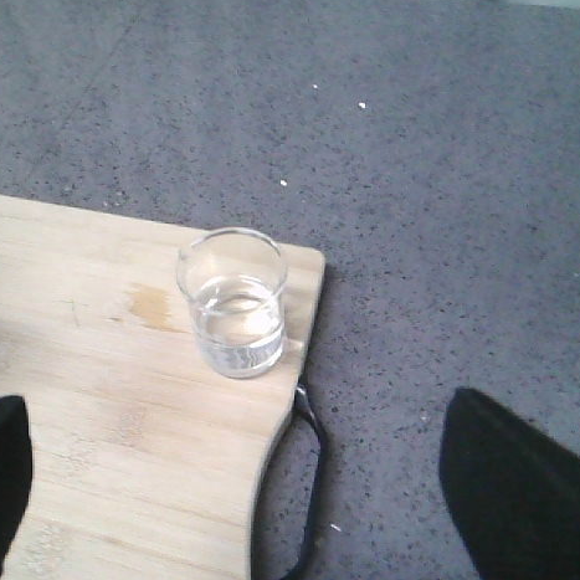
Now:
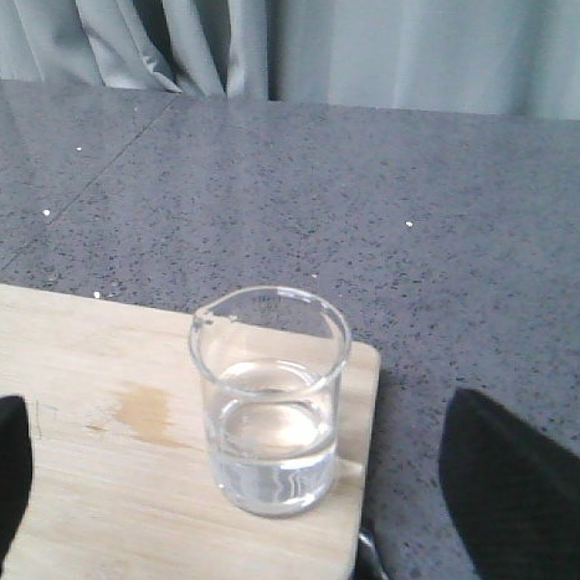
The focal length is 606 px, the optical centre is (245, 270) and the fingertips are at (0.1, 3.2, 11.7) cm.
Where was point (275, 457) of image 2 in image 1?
[239, 343]
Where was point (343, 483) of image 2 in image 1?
[288, 355]
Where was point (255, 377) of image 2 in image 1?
[226, 287]
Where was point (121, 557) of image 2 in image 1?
[141, 405]
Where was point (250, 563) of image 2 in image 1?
[224, 407]
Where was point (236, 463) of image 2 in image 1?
[213, 347]
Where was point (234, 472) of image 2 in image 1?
[212, 353]
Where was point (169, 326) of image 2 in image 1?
[165, 237]
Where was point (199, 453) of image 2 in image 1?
[190, 336]
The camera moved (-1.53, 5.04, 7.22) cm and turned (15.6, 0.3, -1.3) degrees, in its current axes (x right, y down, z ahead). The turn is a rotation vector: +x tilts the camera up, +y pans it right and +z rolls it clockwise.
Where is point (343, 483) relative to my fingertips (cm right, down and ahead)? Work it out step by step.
Match in image 1: (288, 355)
Lens distortion: small
Without the rotation = (288, 355) rotated by (-15.6, -0.3, 1.3) degrees = (284, 536)
Parallax in x = 284 − 343 = -59 px
Pixels from centre = 284 − 245 = 39 px
Depth = (focal length × move right − pixels from centre × move ahead) / parallax = (606 × (-1.53) − 39 × 7.22) / (-59) = (-927.18 − 281.58) / (-59) = -1208.76 / (-59) = 20.5 cm
Right of the camera = (x − centre x) × depth / focal length = (343 − 245) × 20.5 / 606 = 3.3 cm
Down from the camera = (y − centre y) × depth / focal length = (483 − 270) × 20.5 / 606 = 7.2 cm
Offset = (right, down, depth) − fingertips = (3.3, 7.2, 20.5) − (0.1, 3.2, 11.7) = (3.2, 4.0, 8.8) cm
Between the fingers? no
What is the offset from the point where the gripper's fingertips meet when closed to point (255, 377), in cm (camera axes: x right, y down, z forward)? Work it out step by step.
Match in image 1: (226, 287)
Lens distortion: small
Without the rotation = (226, 287) rotated by (-15.6, -0.3, 1.3) degrees = (220, 457)
Parallax in y = 457 − 377 = 80 px
Pixels from centre = 457 − 270 = 187 px
Depth = (focal length × move down − pixels from centre × move ahead) / parallax = (606 × 5.04 − 187 × 7.22) / 80 = (3054.24 − 1350.14) / 80 = 1704.1 / 80 = 21.3 cm
Right of the camera = (x − centre x) × depth / focal length = (255 − 245) × 21.3 / 606 = 0.4 cm
Down from the camera = (y − centre y) × depth / focal length = (377 − 270) × 21.3 / 606 = 3.8 cm
Offset = (right, down, depth) − fingertips = (0.4, 3.8, 21.3) − (0.1, 3.2, 11.7) = (0.3, 0.6, 9.6) cm
Between the fingers? no
